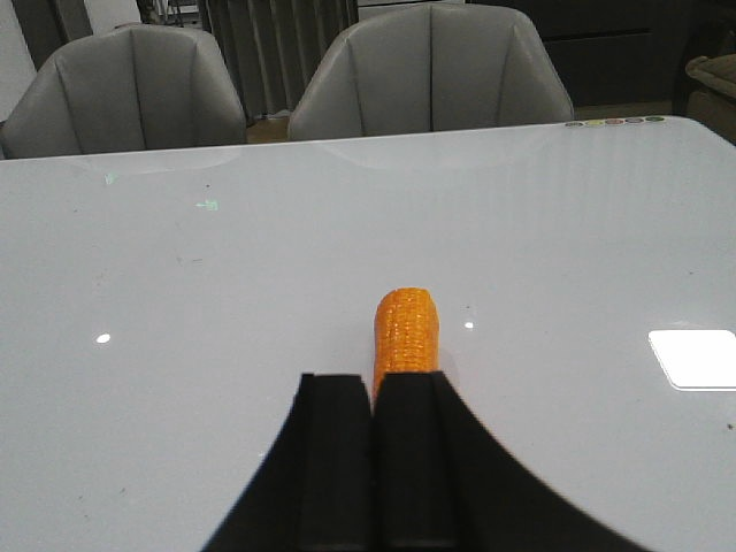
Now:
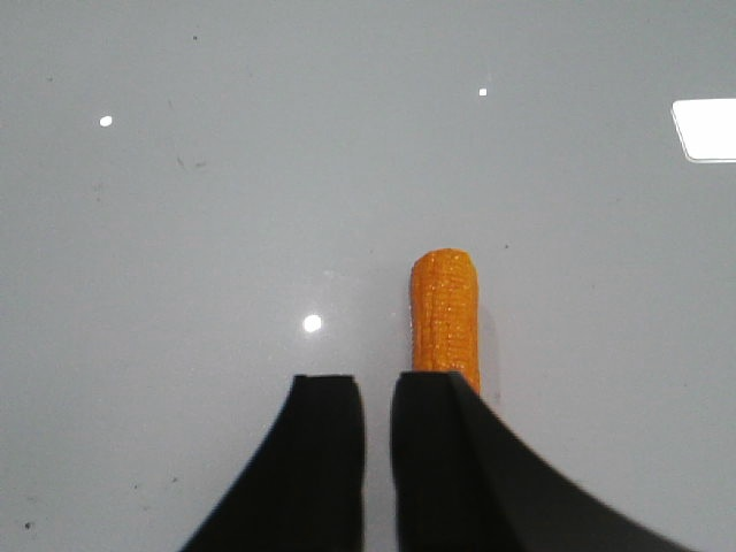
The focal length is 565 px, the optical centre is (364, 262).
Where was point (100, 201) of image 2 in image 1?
[100, 286]
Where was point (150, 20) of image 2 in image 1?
[169, 177]
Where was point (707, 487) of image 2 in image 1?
[671, 479]
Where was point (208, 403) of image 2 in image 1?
[173, 427]
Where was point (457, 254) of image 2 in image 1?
[418, 290]
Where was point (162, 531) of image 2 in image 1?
[105, 535]
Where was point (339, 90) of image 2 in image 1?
[324, 213]
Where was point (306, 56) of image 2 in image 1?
[298, 195]
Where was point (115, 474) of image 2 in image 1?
[66, 487]
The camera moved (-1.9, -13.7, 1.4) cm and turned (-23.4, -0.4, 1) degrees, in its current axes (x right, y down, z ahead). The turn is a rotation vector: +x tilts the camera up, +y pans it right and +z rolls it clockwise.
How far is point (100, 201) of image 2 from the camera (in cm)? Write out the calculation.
In image 1: (100, 286)
Lens distortion: small
Corrected for the turn = (100, 286) rotated by (23.4, 0.4, -1) degrees = (85, 51)
Disparity in y = 51 - 201 = -150 px
Pixels from centre = 51 - 262 = -211 px
Depth = (focal length × move down - pixels from centre × move ahead) / disparity = (565 × (-13.7) - (-211) × 1.4) / (-150) = (-7740.5 - (-295.4)) / (-150) = -7445.1 / (-150) = 49.6 cm
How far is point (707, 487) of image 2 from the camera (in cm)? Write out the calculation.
In image 1: (671, 479)
Lens distortion: small
Corrected for the turn = (671, 479) rotated by (23.4, 0.4, -1) degrees = (658, 234)
Disparity in y = 234 - 487 = -253 px
Pixels from centre = 234 - 262 = -28 px
Depth = (focal length × move down - pixels from centre × move ahead) / disparity = (565 × (-13.7) - (-28) × 1.4) / (-253) = (-7740.5 - (-39.2)) / (-253) = -7701.3 / (-253) = 30.4 cm
